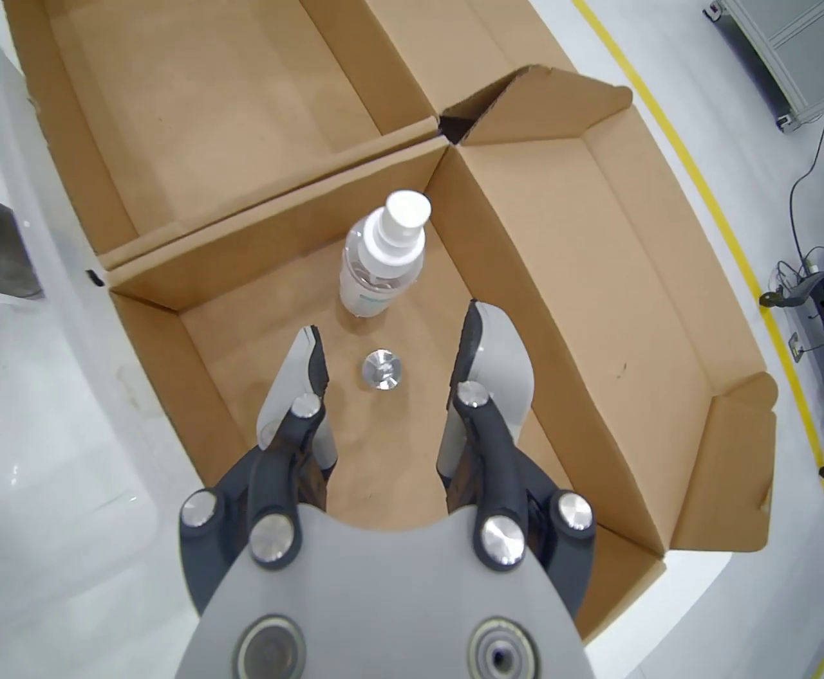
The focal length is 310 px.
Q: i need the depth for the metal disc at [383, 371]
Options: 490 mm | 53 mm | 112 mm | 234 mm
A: 234 mm
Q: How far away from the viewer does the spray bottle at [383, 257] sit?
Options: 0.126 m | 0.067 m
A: 0.126 m
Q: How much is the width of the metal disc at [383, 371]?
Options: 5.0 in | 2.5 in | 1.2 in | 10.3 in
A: 1.2 in
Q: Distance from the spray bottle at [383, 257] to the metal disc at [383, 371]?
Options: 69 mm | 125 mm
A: 125 mm
